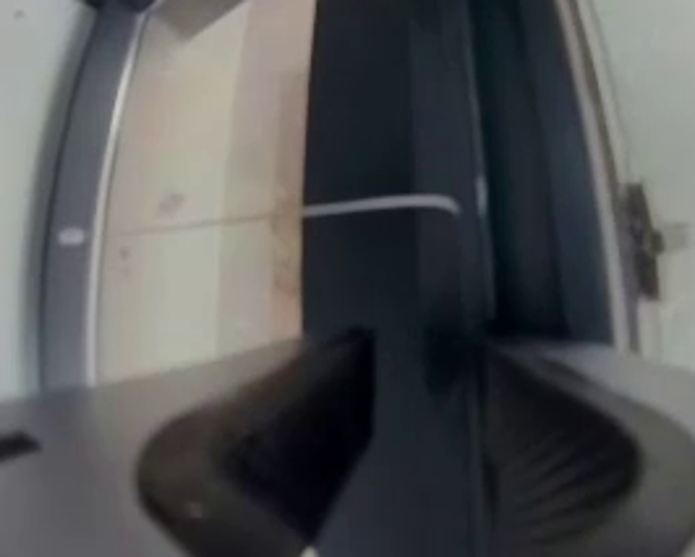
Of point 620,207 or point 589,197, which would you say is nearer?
point 589,197

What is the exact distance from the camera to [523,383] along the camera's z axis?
0.091 meters

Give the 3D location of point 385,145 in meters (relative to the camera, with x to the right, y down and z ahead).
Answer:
(0.013, -0.048, 0.138)

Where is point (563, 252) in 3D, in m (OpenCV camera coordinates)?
(0.060, -0.005, 0.102)

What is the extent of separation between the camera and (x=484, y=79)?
0.356 ft

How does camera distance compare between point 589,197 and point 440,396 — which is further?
point 440,396

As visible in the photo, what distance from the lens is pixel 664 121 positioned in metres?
0.295

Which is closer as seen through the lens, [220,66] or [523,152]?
[523,152]

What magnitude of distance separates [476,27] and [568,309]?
0.315 ft

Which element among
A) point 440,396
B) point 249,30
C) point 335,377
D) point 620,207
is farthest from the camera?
point 249,30

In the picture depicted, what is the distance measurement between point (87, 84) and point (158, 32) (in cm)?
15.8

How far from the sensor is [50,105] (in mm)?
562

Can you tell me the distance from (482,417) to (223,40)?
2.058ft

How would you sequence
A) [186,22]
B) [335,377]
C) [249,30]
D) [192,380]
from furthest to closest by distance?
[186,22] → [249,30] → [335,377] → [192,380]

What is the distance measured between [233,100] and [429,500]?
21.12 inches

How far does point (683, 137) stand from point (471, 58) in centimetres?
33.7

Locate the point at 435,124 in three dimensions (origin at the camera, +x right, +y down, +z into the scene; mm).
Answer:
(27, -48, 116)

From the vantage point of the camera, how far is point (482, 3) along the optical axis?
0.346 feet

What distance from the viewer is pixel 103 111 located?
59.2 cm

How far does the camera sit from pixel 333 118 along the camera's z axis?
0.515 feet

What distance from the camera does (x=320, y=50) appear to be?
0.541 ft

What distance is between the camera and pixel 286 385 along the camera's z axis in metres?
0.087

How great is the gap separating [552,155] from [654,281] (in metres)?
0.310
